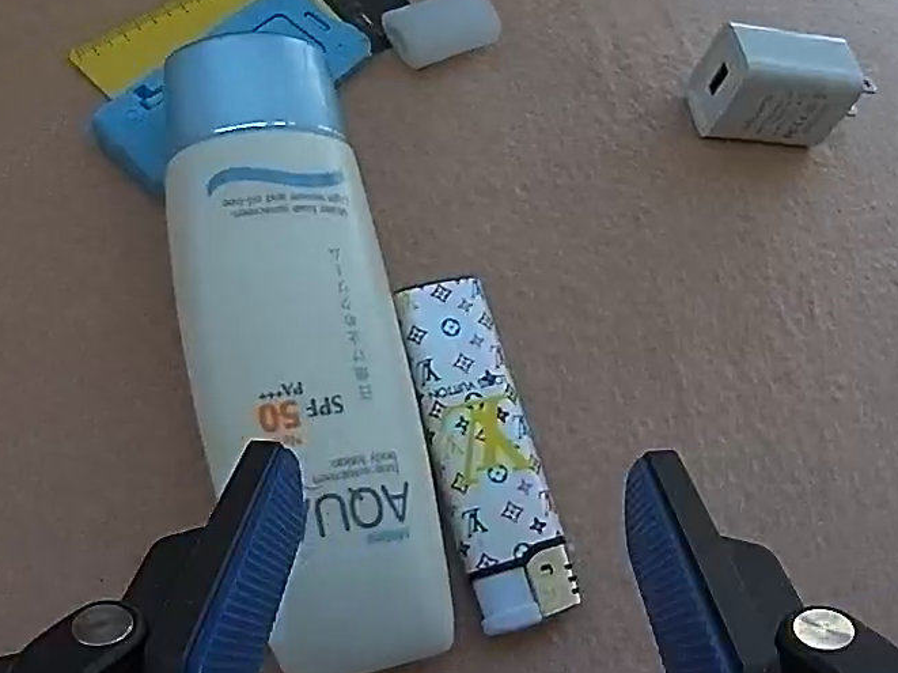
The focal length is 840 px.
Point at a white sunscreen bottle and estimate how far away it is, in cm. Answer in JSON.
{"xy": [296, 348], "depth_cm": 16.2}
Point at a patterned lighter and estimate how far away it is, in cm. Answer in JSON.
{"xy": [488, 445], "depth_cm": 17.9}
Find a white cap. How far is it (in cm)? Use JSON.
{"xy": [444, 25], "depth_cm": 24.0}
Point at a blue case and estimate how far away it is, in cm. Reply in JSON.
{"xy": [311, 16], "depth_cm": 23.6}
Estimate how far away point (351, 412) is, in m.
0.161
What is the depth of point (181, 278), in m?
0.166
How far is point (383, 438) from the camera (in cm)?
16.3
